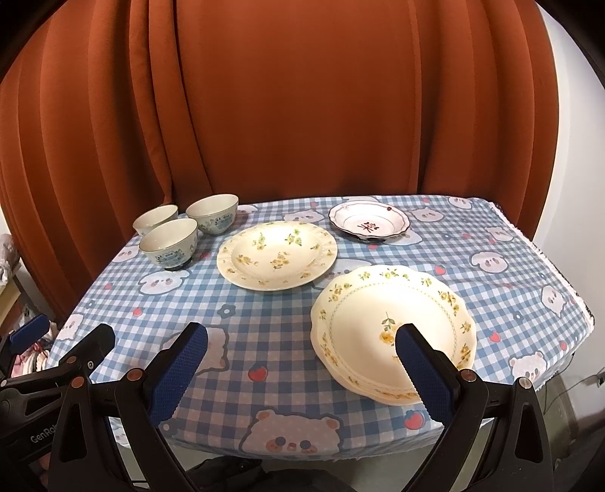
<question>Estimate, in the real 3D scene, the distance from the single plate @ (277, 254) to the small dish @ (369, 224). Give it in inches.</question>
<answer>8.7 in</answer>
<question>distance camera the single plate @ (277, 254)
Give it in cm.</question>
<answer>42.3 cm</answer>
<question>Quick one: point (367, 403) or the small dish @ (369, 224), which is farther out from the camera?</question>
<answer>the small dish @ (369, 224)</answer>
